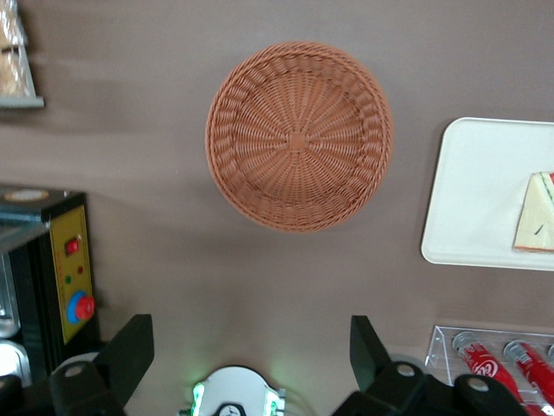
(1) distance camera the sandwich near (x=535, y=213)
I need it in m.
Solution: 0.589 m
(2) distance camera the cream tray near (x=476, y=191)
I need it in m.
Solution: 0.596 m
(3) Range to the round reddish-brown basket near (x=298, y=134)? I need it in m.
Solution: 0.563 m
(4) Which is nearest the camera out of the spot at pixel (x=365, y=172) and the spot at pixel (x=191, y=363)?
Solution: the spot at pixel (x=365, y=172)
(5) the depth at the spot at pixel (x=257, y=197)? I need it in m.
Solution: 0.591 m
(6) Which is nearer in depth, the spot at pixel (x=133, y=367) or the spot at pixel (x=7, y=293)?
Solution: the spot at pixel (x=133, y=367)
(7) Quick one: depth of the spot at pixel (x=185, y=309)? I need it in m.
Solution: 0.690 m
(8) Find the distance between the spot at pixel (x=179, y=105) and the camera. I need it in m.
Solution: 0.568 m
